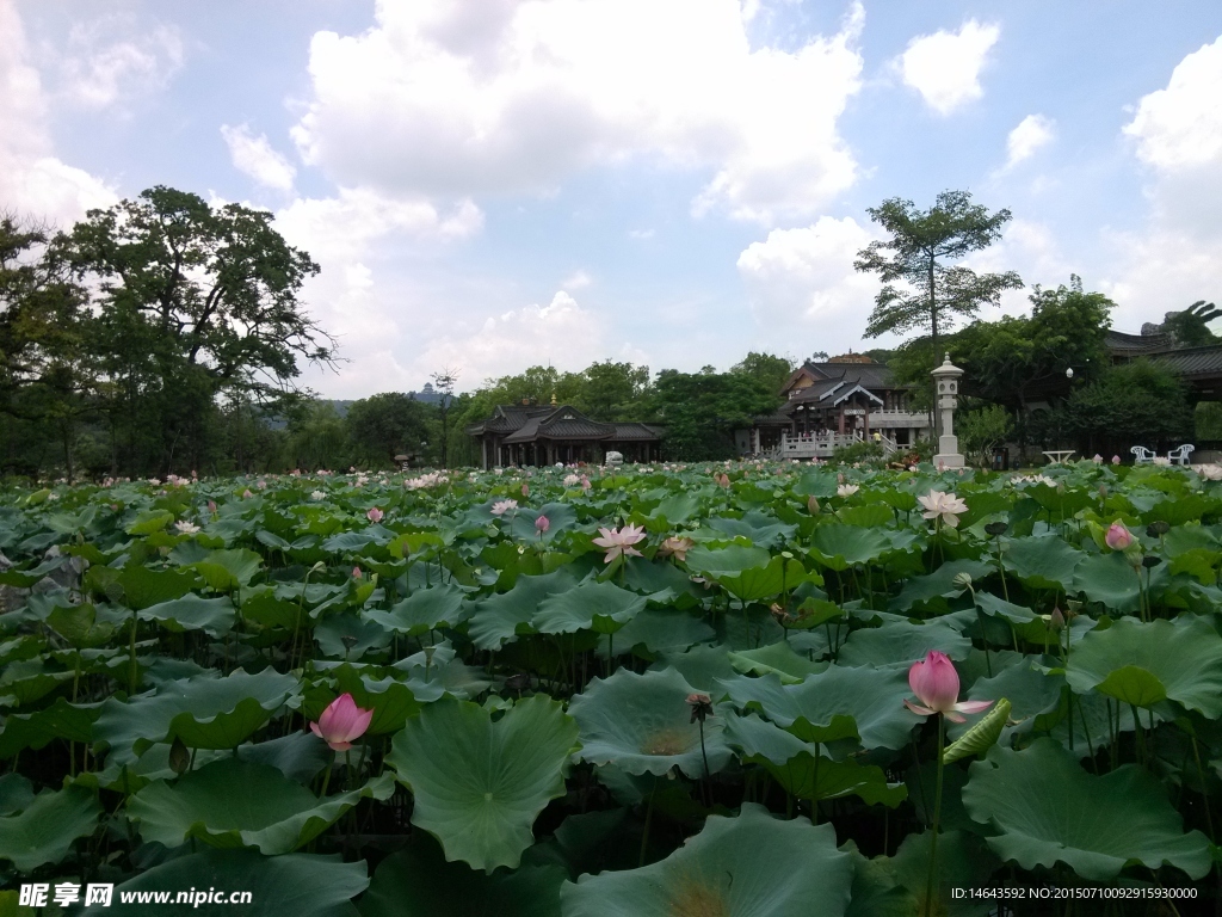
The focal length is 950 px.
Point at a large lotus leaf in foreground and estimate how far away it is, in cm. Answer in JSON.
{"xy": [242, 807], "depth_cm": 182.5}
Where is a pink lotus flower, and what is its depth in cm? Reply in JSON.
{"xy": [939, 689], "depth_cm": 176.8}
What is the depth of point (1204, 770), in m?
1.866
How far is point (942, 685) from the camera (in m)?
1.767
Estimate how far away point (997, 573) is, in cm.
236.6
